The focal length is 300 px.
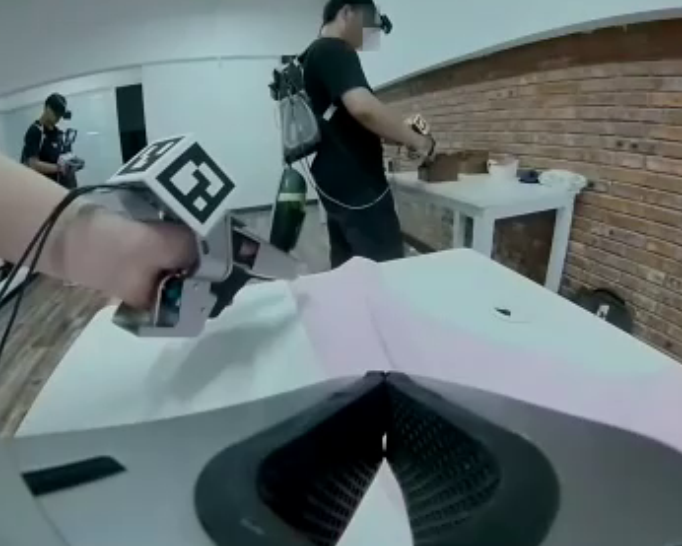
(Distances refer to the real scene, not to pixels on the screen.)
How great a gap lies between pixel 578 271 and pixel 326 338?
1.329 m

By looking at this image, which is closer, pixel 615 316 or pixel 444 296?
pixel 444 296

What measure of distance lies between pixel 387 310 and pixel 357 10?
1.174 meters

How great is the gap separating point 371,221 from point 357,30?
2.517ft

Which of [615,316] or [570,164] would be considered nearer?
[615,316]

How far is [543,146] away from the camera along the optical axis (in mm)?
1111

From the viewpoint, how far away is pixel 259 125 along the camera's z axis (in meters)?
3.667

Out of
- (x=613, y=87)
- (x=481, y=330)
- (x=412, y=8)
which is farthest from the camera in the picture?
(x=412, y=8)

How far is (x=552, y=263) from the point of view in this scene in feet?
3.816

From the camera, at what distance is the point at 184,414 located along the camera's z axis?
0.748 feet

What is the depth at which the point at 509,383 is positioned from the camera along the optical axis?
0.223 meters

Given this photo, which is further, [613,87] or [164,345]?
[613,87]

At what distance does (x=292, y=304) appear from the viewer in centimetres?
37.8

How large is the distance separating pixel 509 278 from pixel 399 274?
160 millimetres

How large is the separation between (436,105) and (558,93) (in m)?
0.976

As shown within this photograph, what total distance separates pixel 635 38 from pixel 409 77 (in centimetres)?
160.9

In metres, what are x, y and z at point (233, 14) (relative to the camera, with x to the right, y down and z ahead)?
(-1.495, -3.199, 2.913)

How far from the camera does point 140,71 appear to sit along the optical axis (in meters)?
3.001

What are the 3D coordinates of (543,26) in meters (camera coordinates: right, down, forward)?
(0.807, -1.001, 0.794)

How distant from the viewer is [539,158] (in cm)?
115.4

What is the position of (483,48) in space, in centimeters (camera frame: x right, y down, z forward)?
(69.6, -112.5, 112.7)

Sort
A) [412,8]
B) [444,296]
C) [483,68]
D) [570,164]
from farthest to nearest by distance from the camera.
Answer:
[412,8], [483,68], [570,164], [444,296]

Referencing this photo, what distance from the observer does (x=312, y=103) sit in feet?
3.202
